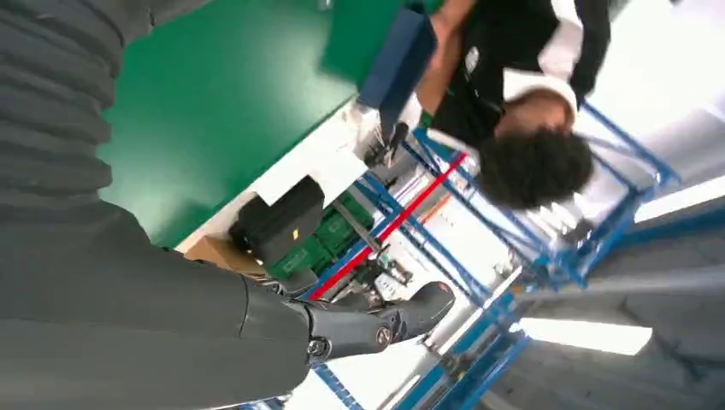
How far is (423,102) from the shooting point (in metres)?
1.130

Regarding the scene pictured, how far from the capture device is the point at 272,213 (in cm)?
88.8

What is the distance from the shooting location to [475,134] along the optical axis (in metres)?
1.083

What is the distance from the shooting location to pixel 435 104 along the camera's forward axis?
44.63 inches

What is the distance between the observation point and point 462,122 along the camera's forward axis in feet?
3.603

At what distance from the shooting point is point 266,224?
2.898 ft
